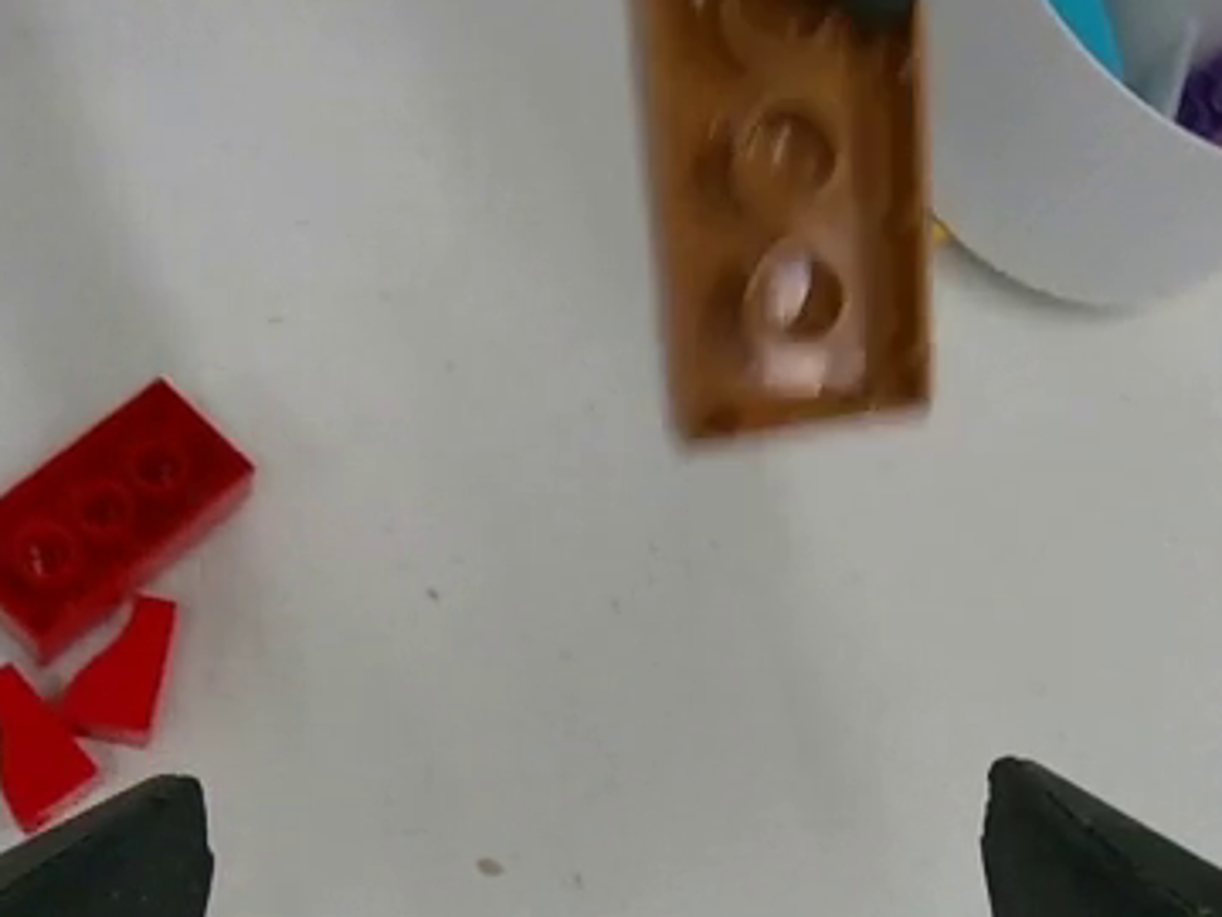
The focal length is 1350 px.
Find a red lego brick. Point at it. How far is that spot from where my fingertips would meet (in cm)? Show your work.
Where the fingertips would meet: at (594, 798), depth: about 14.9 cm
Red lego brick: at (117, 504), depth: about 30.1 cm
Ahead = object depth - fingertip depth = 30.1 - 14.9 = 15.2 cm
Right of the fingertips: about -11.3 cm
Down from the fingertips: about -4.6 cm
Straight-line distance = sqrt(ahead^2 + right^2 + down^2) = sqrt(15.2^2 + (-11.3)^2 + (-4.6)^2) = 19.5 cm
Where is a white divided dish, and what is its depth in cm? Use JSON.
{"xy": [1077, 188], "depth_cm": 38.0}
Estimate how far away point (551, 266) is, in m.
0.384
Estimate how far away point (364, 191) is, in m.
0.371
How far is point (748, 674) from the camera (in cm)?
36.4
